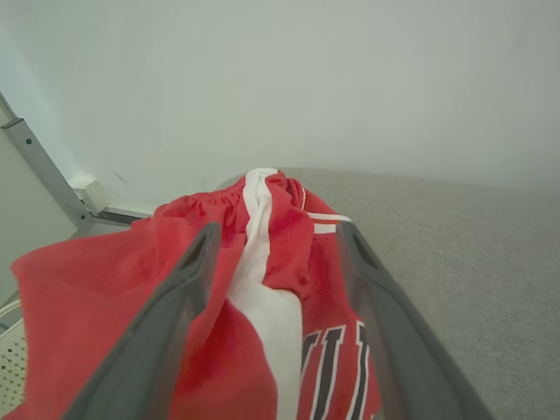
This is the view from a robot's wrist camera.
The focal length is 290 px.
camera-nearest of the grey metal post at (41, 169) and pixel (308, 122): pixel (308, 122)
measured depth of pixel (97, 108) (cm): 57.0
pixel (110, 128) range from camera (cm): 59.2
